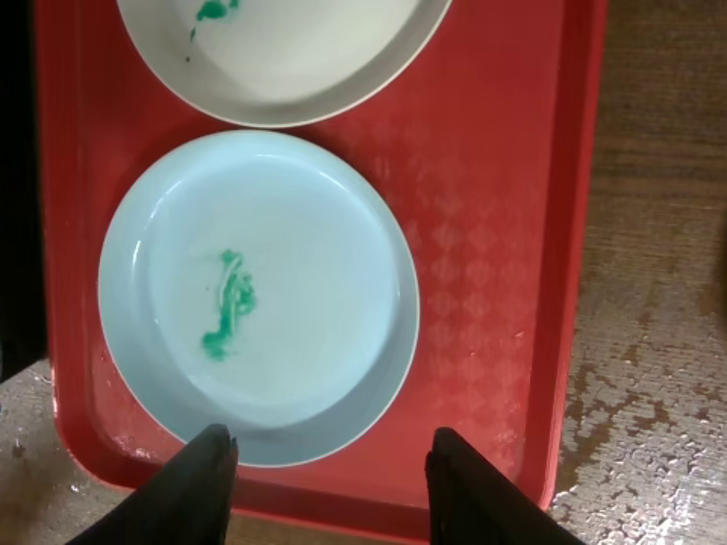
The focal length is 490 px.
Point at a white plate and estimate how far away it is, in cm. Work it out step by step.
Position in the image: (259, 294)
Opposite edges: (107, 237), (411, 356)
Apparent span = √((411 − 107)² + (356 − 237)²) = 326 px
Actual span ≈ 19.0 cm
Distance from the camera = focal length × actual span / apparent span = 490 × 19.0 / 326 = 28.6 cm
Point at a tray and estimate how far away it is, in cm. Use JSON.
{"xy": [468, 141], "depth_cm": 25.3}
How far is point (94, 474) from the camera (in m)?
0.314
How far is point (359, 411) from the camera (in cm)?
27.4
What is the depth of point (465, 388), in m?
0.268
